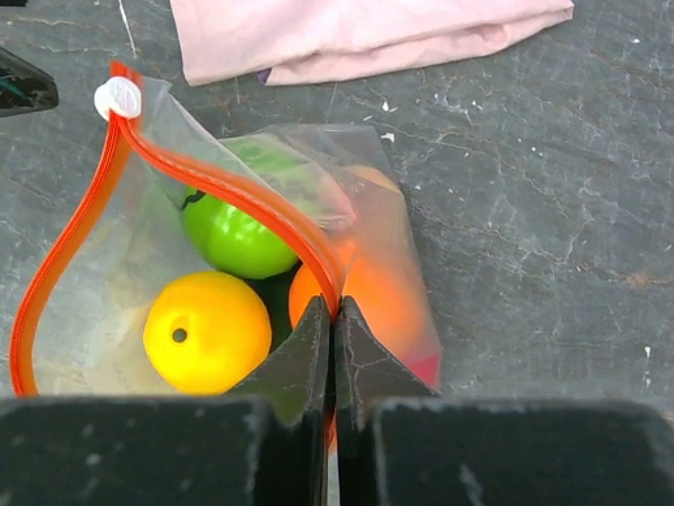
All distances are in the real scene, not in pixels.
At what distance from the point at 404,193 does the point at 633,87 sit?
21.4 cm

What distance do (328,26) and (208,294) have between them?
0.23 meters

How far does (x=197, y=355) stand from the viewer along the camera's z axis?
24.6cm

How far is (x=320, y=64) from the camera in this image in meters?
0.39

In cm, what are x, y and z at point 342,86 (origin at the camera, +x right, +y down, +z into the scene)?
(0.5, -13.2, 40.1)

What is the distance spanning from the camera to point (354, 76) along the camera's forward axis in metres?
0.40

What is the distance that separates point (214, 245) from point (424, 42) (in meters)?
0.24

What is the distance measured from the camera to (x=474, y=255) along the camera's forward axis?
39.8cm

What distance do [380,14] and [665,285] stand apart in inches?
12.27

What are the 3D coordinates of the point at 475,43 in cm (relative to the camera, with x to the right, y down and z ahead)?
(11.0, -16.7, 39.9)

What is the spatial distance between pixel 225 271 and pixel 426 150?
19.8 cm

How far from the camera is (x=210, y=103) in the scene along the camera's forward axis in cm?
39.5

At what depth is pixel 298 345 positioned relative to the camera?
0.344ft

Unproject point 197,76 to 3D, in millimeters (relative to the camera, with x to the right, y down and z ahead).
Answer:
(-107, -135, 385)

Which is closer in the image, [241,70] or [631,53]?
[241,70]

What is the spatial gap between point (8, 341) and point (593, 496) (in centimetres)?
43.5

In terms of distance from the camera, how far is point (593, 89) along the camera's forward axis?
41.3cm

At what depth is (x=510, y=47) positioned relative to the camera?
41.1 cm

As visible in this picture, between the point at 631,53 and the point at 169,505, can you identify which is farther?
the point at 631,53

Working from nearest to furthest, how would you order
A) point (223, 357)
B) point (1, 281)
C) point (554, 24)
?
point (223, 357), point (1, 281), point (554, 24)

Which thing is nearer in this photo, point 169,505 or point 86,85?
point 169,505

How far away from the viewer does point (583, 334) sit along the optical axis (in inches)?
15.70

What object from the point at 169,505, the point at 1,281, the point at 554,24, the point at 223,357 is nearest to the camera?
the point at 169,505
